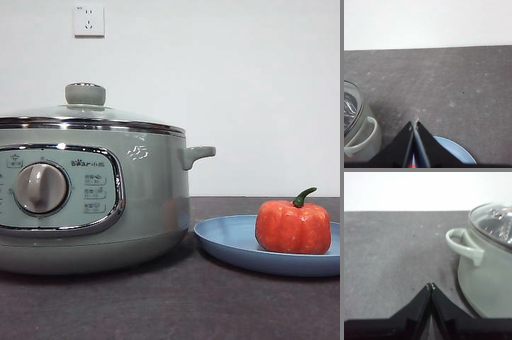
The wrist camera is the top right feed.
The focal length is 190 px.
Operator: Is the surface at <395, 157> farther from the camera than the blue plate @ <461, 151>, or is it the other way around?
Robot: blue plate @ <461, 151>
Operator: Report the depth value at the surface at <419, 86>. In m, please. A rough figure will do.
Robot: 0.59
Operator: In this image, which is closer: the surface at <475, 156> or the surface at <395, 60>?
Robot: surface at <475, 156>
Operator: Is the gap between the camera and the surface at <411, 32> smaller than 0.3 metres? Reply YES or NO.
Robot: NO
